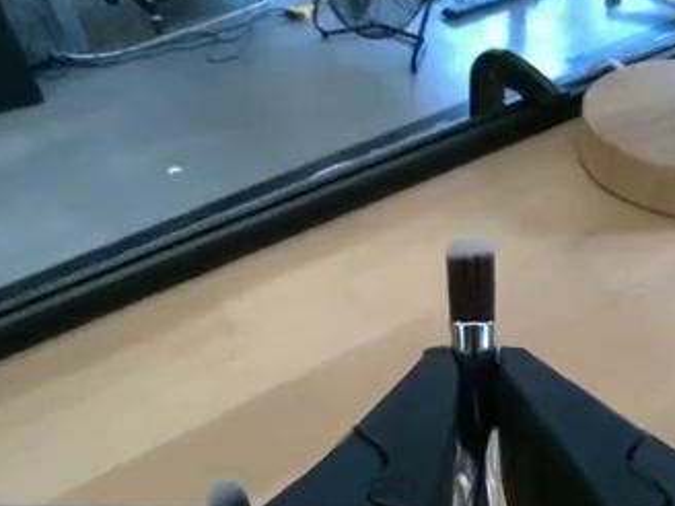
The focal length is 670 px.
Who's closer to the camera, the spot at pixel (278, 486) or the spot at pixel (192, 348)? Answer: the spot at pixel (278, 486)
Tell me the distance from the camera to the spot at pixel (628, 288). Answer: 34.5 centimetres
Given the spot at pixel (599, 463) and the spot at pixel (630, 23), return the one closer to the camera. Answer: the spot at pixel (599, 463)
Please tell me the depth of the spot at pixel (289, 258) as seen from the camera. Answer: 40.3 centimetres
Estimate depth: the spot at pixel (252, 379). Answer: 33.6 centimetres
